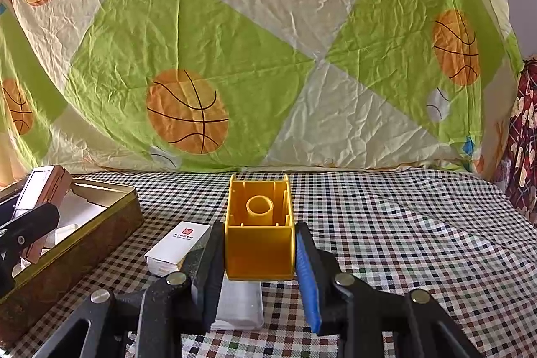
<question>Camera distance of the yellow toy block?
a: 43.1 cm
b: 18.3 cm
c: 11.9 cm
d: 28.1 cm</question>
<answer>c: 11.9 cm</answer>
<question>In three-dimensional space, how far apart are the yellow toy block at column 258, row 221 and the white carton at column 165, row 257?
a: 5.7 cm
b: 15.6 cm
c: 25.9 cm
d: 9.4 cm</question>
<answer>b: 15.6 cm</answer>
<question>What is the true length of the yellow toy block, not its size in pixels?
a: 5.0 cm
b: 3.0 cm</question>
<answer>a: 5.0 cm</answer>
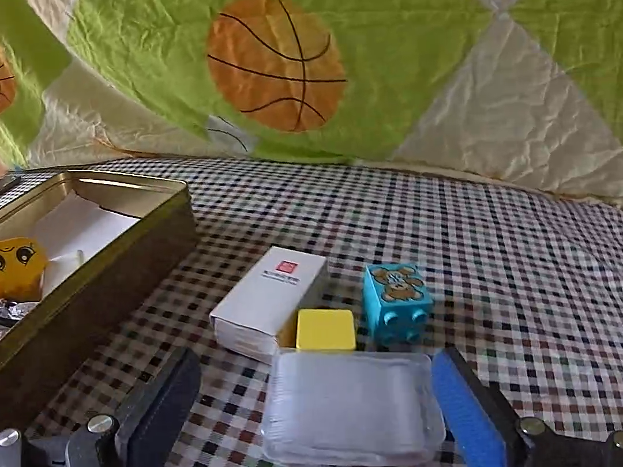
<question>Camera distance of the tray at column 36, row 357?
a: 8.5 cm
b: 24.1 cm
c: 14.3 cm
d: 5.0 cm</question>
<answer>c: 14.3 cm</answer>
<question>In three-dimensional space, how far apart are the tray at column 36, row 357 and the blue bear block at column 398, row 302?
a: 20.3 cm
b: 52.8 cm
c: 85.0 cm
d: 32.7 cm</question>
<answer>a: 20.3 cm</answer>
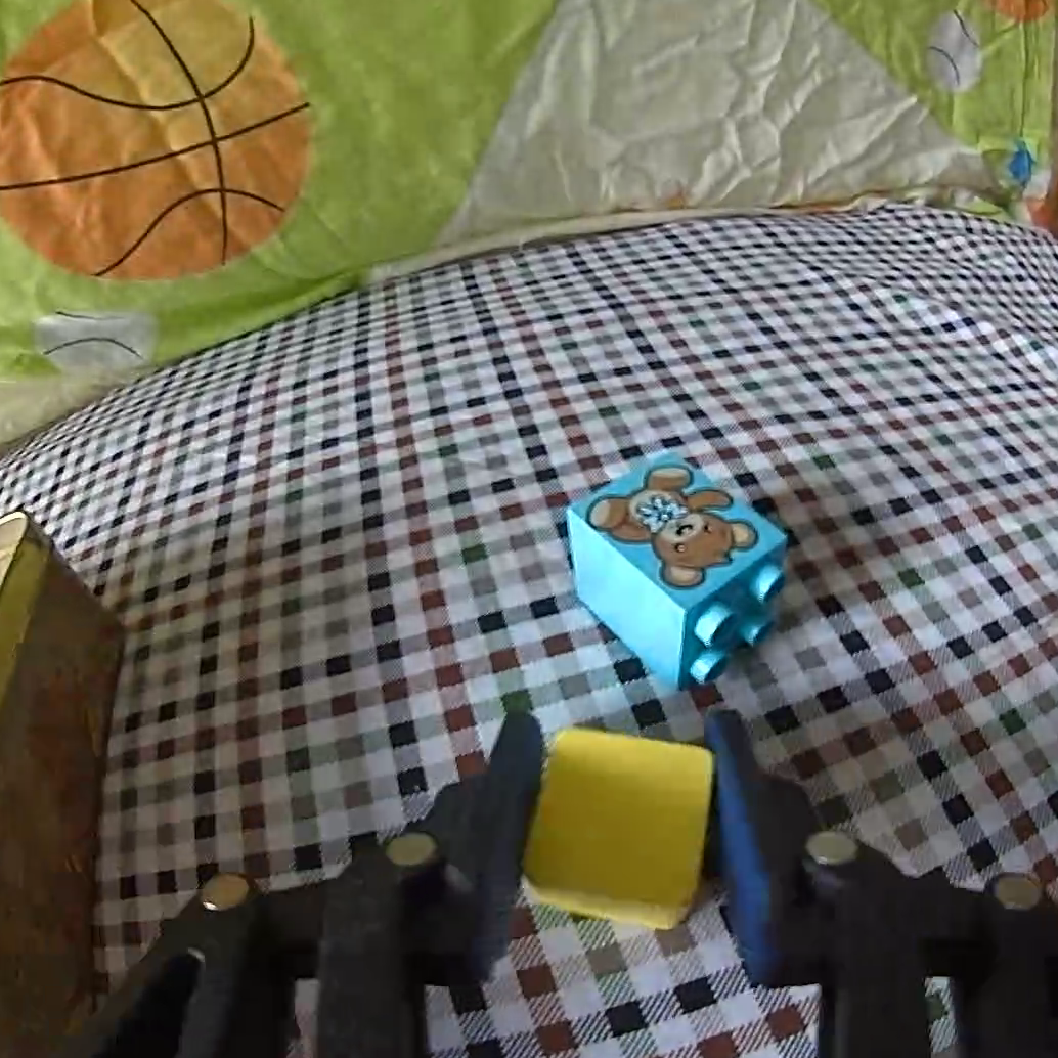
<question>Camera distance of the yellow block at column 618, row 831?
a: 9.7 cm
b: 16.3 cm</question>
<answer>a: 9.7 cm</answer>
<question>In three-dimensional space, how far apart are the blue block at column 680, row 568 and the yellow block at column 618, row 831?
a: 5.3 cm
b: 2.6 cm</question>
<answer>a: 5.3 cm</answer>
